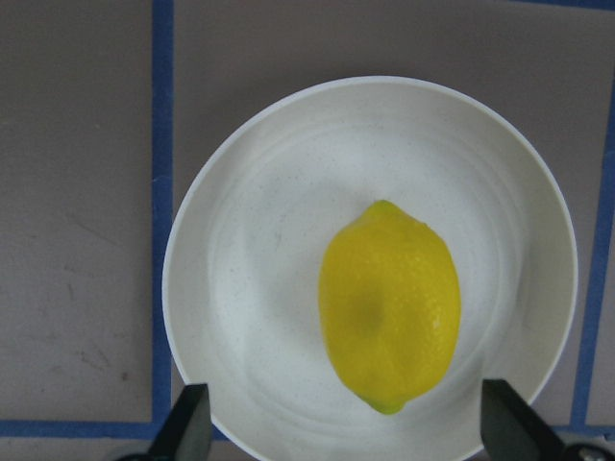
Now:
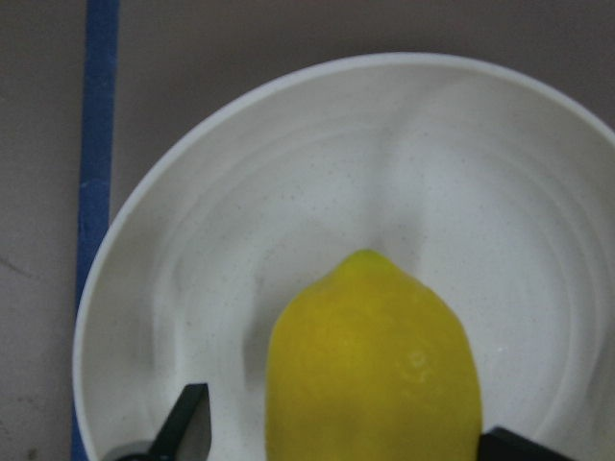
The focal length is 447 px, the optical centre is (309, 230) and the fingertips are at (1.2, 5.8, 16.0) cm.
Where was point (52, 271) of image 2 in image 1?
[135, 242]
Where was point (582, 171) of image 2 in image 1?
[489, 144]
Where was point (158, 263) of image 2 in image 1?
[210, 227]
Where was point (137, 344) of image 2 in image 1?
[198, 285]
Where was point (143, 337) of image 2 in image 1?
[202, 280]
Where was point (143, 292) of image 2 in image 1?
[201, 248]
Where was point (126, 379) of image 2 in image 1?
[192, 309]
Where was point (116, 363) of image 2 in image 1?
[186, 298]
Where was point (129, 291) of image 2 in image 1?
[193, 247]
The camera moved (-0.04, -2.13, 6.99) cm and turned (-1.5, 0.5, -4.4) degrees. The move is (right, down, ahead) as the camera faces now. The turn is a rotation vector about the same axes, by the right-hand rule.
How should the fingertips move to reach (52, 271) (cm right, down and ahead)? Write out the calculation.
Match in image 1: (135, 242)
Lens distortion: small
Without the rotation = (135, 242) rotated by (1.5, -0.5, 4.4) degrees = (131, 217)
Parallax in x = 131 - 52 = 79 px
Pixels from centre = 131 - 309 = -178 px
Depth = (focal length × move right - pixels from centre × move ahead) / parallax = (447 × (-0.04) - (-178) × 6.99) / 79 = (-17.88 - (-1244.22)) / 79 = 1226.34 / 79 = 15.5 cm
Right of the camera = (x - centre x) × depth / focal length = (52 - 309) × 15.5 / 447 = -8.9 cm
Down from the camera = (y - centre y) × depth / focal length = (271 - 230) × 15.5 / 447 = 1.4 cm
Offset = (right, down, depth) - fingertips = (-8.9, 1.4, 15.5) - (1.2, 5.8, 16.0) = (-10.1, -4.4, -0.5) cm
Would the fingertips close on that exact spot? no
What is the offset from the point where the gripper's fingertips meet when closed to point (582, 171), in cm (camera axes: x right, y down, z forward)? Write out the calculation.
Match in image 1: (489, 144)
Lens distortion: small
Without the rotation = (489, 144) rotated by (1.5, -0.5, 4.4) degrees = (492, 146)
Parallax in x = 492 - 582 = -90 px
Pixels from centre = 492 - 309 = 183 px
Depth = (focal length × move right - pixels from centre × move ahead) / parallax = (447 × (-0.04) - 183 × 6.99) / (-90) = (-17.88 - 1279.17) / (-90) = -1297.05 / (-90) = 14.4 cm
Right of the camera = (x - centre x) × depth / focal length = (582 - 309) × 14.4 / 447 = 8.8 cm
Down from the camera = (y - centre y) × depth / focal length = (171 - 230) × 14.4 / 447 = -1.9 cm
Offset = (right, down, depth) - fingertips = (8.8, -1.9, 14.4) - (1.2, 5.8, 16.0) = (7.6, -7.7, -1.6) cm
Would the fingertips close on that exact spot? no
